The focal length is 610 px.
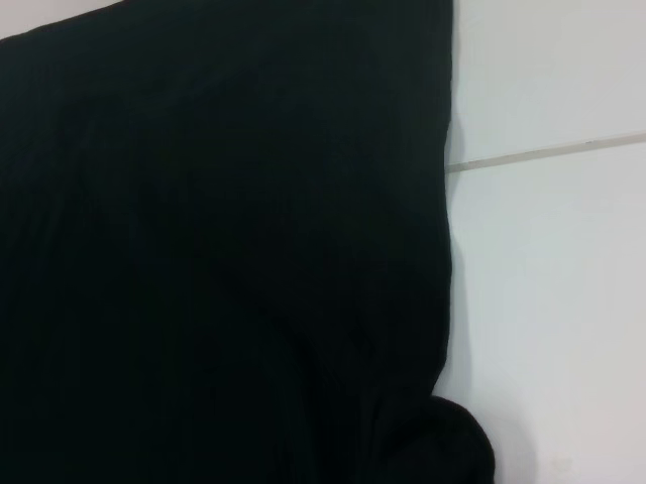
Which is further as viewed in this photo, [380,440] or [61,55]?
[61,55]

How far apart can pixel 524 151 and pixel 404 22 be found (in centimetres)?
14.6

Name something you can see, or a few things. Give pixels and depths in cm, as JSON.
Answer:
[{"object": "shirt", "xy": [223, 243], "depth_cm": 32.2}]

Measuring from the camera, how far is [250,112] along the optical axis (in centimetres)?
39.1

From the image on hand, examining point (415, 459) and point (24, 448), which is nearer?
point (415, 459)

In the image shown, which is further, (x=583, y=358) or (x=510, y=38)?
(x=510, y=38)

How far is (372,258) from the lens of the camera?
28.2 centimetres

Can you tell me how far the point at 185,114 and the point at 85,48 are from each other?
0.602 feet

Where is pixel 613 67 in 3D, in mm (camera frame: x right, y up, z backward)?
(145, 91, -315)

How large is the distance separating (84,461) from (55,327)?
0.286 ft

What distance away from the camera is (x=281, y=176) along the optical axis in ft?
1.12

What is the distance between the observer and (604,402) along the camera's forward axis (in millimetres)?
213

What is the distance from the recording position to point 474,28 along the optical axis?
374 millimetres

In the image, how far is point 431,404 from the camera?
8.89 inches

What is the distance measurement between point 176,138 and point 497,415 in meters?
0.27

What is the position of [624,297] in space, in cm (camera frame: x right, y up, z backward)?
(11.2, -2.0, -23.5)

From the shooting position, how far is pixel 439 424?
22.1 cm

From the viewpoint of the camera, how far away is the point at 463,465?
0.21m
